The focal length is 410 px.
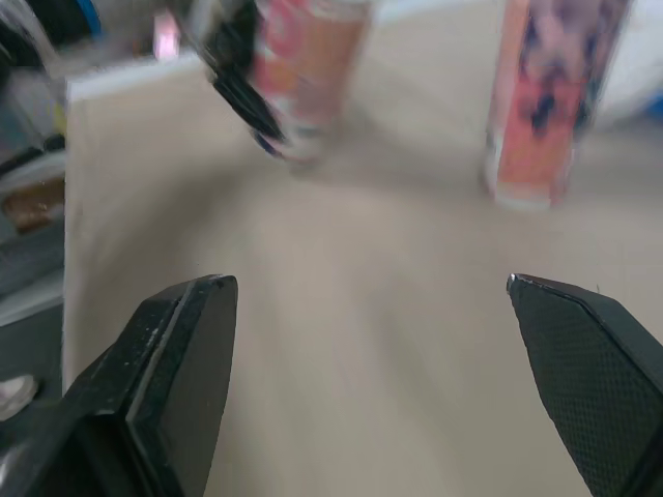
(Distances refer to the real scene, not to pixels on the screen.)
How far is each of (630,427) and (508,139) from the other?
0.808 ft

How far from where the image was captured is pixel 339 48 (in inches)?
9.93

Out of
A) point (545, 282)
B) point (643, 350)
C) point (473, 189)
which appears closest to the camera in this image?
point (643, 350)

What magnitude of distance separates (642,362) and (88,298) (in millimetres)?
303

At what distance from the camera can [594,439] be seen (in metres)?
0.07

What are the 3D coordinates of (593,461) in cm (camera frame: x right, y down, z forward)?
(4.5, 3.7, 6.9)

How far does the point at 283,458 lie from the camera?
7.17 inches

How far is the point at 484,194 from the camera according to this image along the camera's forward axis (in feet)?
1.04

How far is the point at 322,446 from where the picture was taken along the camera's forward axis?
0.607ft

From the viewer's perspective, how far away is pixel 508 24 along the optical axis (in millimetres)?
239

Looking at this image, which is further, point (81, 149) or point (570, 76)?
point (81, 149)

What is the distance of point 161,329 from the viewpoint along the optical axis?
0.214ft

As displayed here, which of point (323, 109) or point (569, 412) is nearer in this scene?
point (569, 412)

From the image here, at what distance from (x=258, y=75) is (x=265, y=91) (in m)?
0.01

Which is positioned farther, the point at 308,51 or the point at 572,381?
the point at 308,51

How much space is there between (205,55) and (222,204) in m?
0.12

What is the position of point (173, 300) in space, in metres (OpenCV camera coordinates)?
(-0.029, 0.009, 0.073)

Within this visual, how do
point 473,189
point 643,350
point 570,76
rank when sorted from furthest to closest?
1. point 473,189
2. point 570,76
3. point 643,350

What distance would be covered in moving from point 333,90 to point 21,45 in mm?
197

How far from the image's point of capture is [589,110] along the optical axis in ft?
0.81

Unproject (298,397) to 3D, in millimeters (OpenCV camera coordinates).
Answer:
(-18, 75, 205)

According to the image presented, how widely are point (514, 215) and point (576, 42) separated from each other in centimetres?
11.6

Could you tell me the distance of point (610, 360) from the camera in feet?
0.21
